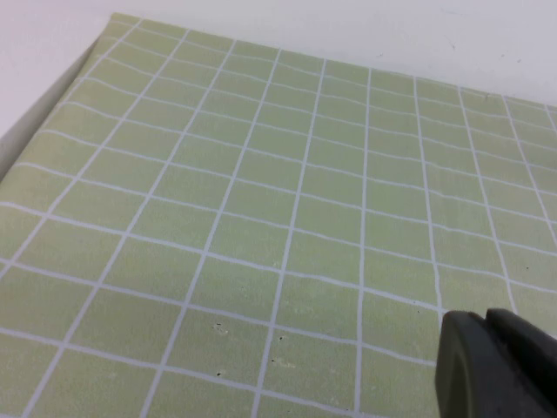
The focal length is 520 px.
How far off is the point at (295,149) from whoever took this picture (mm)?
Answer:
433
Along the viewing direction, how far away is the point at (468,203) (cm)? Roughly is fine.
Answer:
42
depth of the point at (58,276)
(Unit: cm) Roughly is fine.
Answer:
29
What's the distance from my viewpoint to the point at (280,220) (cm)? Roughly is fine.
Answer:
36
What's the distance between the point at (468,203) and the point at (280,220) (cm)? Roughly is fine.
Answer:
16
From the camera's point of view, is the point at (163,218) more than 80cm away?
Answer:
No
